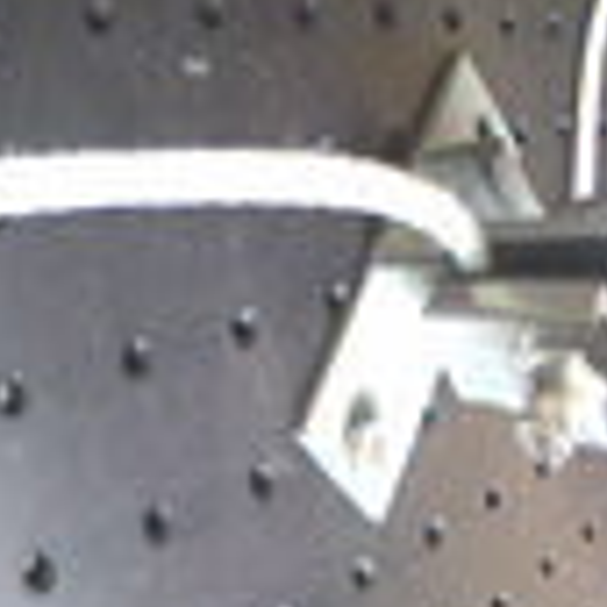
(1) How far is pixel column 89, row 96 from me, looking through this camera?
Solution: It's 12.6 centimeters away.
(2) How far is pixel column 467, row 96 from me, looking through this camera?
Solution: It's 18.1 centimeters away.
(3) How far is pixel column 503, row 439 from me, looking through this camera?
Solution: It's 19.4 centimeters away.
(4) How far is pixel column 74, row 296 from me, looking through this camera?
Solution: It's 12.4 centimeters away.
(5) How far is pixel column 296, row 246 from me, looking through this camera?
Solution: It's 15.3 centimeters away.
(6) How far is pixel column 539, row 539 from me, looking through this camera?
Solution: It's 20.5 centimeters away.
